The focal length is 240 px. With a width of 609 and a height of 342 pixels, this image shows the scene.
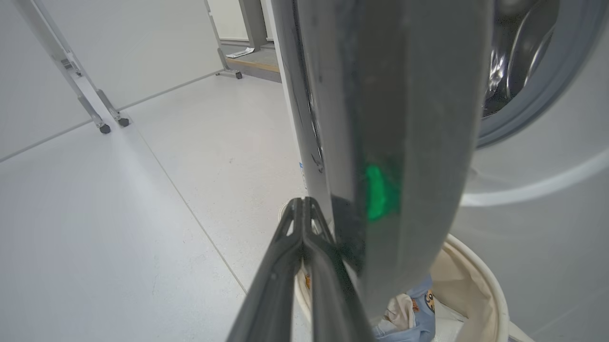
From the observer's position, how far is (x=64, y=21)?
133.8 centimetres

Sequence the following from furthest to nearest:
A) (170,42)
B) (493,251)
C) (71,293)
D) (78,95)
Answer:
(170,42) → (78,95) → (71,293) → (493,251)

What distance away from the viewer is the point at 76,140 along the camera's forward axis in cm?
145.3

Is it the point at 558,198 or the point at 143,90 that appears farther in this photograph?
the point at 143,90

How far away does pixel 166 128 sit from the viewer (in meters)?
1.412

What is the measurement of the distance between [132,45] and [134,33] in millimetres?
79

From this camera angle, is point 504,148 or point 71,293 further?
point 71,293

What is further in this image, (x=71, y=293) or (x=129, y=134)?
(x=129, y=134)

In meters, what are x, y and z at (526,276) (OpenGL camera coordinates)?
(0.314, -0.149, -0.311)

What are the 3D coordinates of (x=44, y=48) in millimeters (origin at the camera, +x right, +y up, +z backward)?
(-1547, 739, -1320)

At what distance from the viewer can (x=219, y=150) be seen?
112.6 cm

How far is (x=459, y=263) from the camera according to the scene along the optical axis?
0.349 meters

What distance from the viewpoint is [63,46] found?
1.368m

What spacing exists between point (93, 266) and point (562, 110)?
1054 mm

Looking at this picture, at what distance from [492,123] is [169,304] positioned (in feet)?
2.401

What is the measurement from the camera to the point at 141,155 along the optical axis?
118.0 cm

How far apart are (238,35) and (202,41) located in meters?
0.524

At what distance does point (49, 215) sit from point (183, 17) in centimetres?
157.5

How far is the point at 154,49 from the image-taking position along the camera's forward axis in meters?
1.700

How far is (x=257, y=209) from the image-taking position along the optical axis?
2.611 ft

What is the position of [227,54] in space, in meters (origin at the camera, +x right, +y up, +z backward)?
(-0.683, 1.060, -2.135)

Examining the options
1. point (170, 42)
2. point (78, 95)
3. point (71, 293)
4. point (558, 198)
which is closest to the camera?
point (558, 198)

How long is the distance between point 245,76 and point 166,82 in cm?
62.7
